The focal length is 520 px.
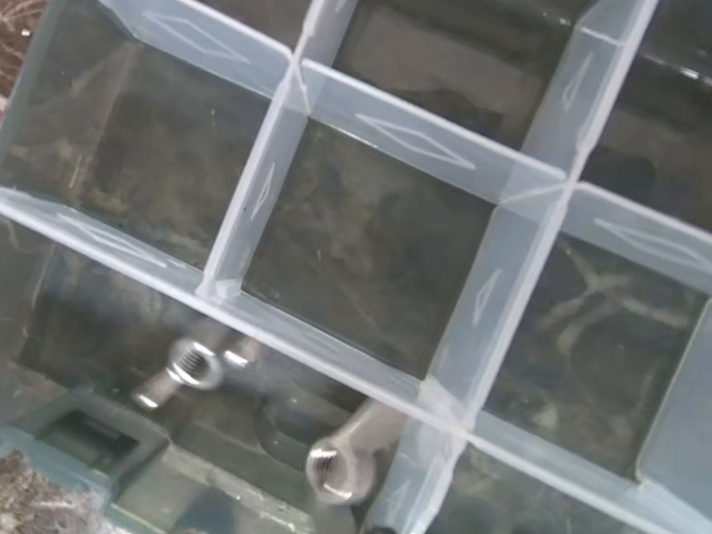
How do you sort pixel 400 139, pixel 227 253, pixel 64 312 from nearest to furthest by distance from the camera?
pixel 227 253
pixel 400 139
pixel 64 312

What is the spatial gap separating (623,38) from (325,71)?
0.07m

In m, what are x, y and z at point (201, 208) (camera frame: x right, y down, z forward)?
(-0.058, -0.020, 0.184)

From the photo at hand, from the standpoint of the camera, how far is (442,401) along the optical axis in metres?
0.15

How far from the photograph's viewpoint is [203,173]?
184mm

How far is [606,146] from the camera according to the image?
0.624 ft

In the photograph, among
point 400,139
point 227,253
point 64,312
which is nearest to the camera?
point 227,253

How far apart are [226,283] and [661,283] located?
0.474 ft

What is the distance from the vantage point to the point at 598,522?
7.53 inches

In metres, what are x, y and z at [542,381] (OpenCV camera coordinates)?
(0.061, 0.036, 0.190)

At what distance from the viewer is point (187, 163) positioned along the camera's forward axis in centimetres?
18.4

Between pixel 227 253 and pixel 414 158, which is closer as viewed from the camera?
pixel 227 253

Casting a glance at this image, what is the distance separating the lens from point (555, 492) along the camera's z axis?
0.626 feet

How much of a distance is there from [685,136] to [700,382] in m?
0.07

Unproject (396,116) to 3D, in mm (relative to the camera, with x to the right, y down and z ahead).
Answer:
(9, -37, 139)

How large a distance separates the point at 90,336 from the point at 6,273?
36 millimetres

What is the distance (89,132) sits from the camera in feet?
0.58

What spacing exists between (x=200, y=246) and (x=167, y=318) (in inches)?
1.09

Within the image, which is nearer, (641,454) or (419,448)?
(419,448)

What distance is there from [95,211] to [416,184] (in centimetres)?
11.8

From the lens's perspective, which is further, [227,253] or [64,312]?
[64,312]

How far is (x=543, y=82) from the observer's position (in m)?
0.19

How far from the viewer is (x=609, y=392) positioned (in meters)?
0.19
